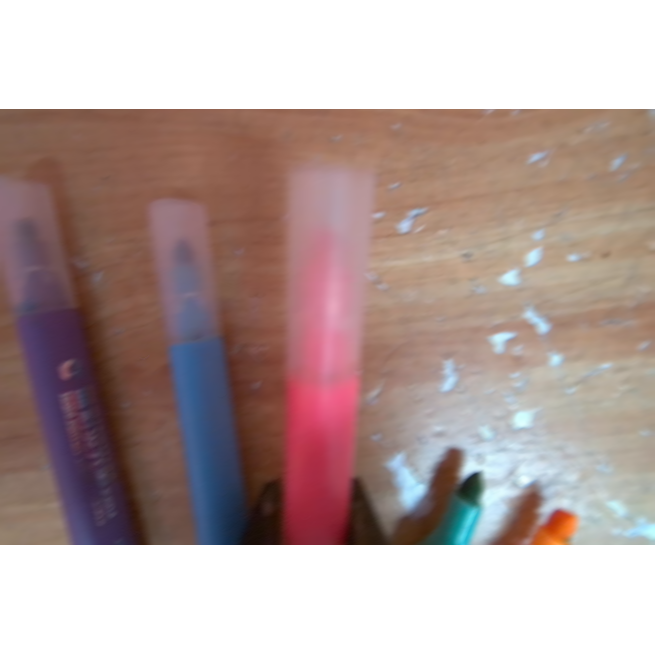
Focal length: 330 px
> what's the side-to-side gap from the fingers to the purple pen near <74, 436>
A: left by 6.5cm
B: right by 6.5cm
A: left by 6.5cm
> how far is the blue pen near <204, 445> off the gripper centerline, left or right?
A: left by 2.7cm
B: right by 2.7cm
A: left by 2.7cm
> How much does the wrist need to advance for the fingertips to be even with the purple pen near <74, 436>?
0.7cm.
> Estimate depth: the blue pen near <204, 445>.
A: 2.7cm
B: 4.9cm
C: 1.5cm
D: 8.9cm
D: 8.9cm
